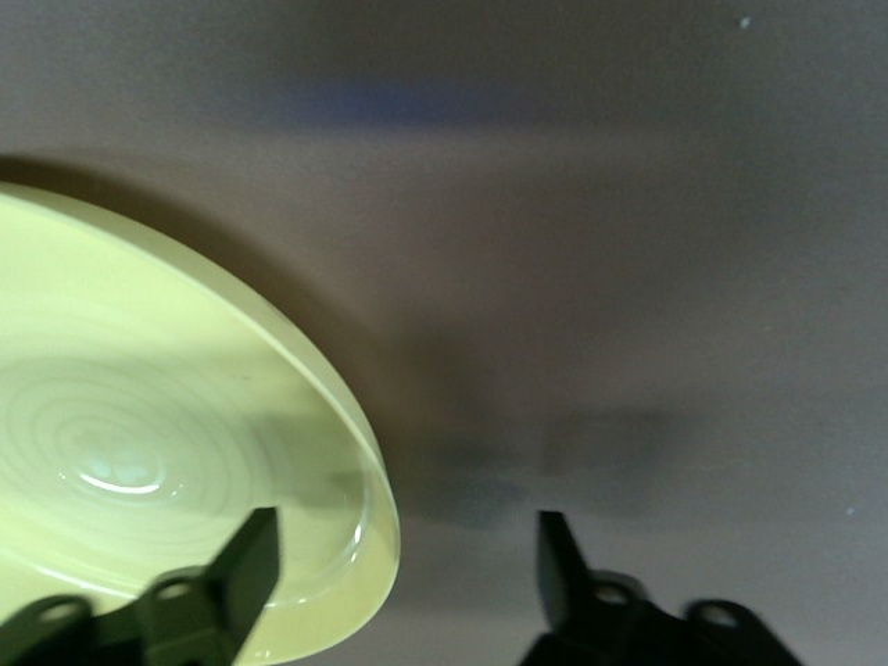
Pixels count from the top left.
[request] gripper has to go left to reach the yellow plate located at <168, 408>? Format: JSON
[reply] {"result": true}
